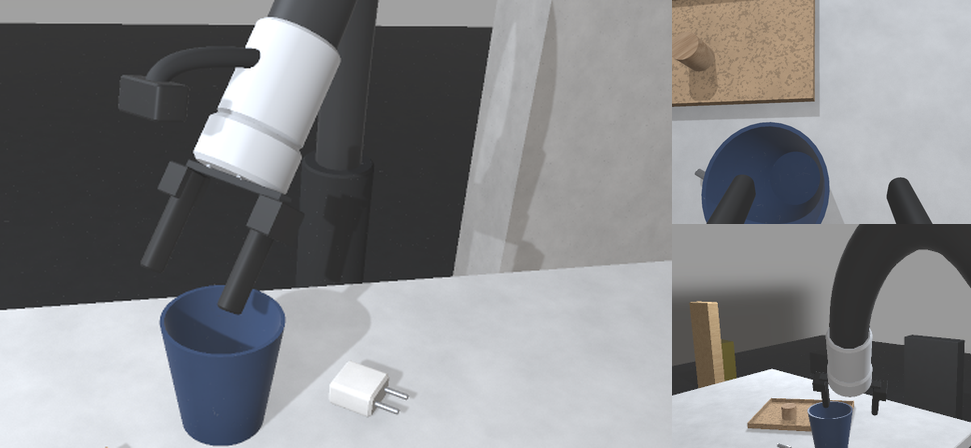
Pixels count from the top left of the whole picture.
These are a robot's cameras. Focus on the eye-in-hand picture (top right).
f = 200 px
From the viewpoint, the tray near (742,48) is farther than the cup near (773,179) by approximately 4.6 cm.
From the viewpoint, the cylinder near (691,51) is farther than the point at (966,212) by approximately 4.1 cm.
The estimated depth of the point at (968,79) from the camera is 22.1 cm.
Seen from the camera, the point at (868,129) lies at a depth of 21.9 cm.
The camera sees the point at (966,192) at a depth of 19.3 cm.
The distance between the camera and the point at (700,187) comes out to 22.3 cm.
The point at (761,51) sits 25.5 cm from the camera.
